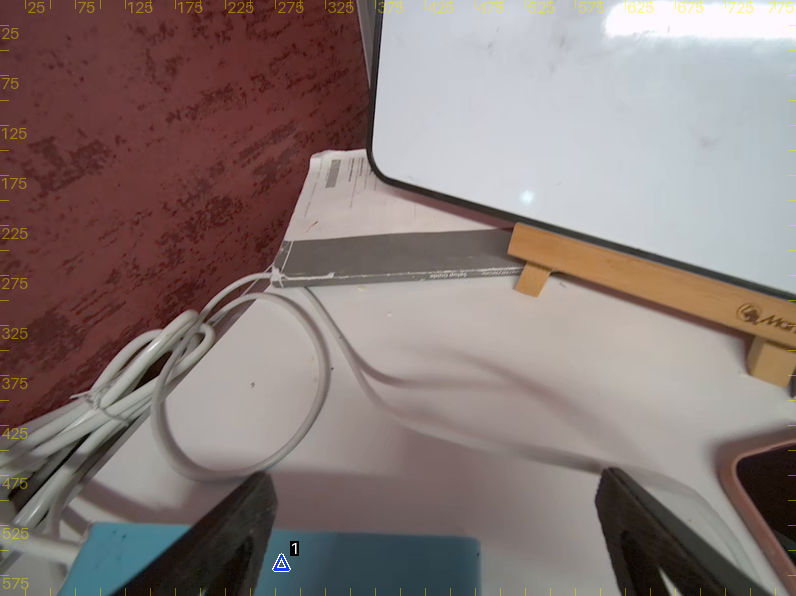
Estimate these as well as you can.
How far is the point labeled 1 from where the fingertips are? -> My estimate: 0.073 m.
